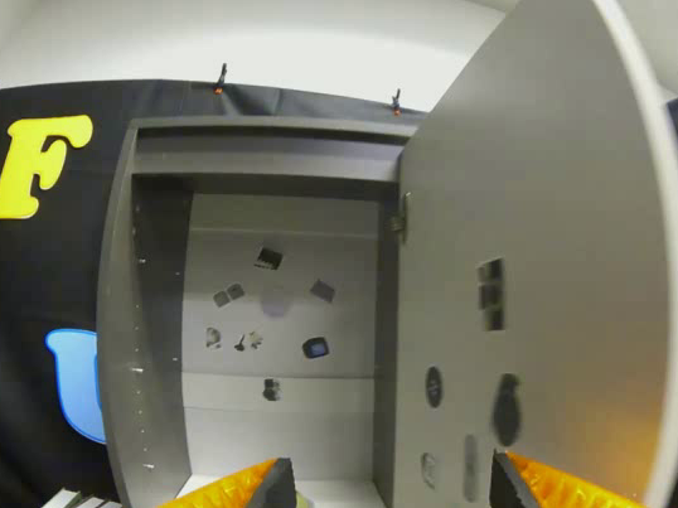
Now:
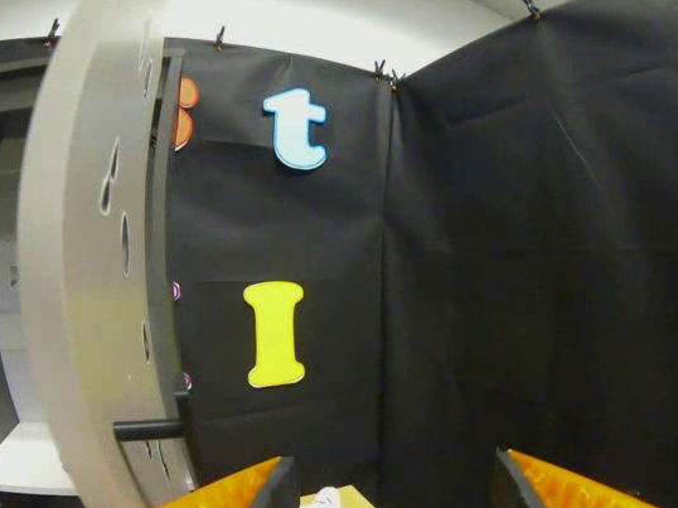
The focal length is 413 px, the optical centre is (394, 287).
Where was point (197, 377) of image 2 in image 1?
hidden
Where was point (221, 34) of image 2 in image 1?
[397, 97]
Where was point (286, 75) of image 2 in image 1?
hidden
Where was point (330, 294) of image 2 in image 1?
hidden
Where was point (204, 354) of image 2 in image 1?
hidden
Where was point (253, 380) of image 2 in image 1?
hidden
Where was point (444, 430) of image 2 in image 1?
hidden
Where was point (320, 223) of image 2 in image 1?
hidden
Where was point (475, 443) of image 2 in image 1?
hidden
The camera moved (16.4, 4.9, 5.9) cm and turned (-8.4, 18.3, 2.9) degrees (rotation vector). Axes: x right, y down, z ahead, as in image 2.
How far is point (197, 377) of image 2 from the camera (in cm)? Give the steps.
In image 1: hidden, so can't triangulate
Depth by eye ~ 105.3 cm
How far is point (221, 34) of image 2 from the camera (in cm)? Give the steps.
In image 1: (397, 97)
Lens distortion: too large to triangulate
Depth by eye ~ 96.3 cm
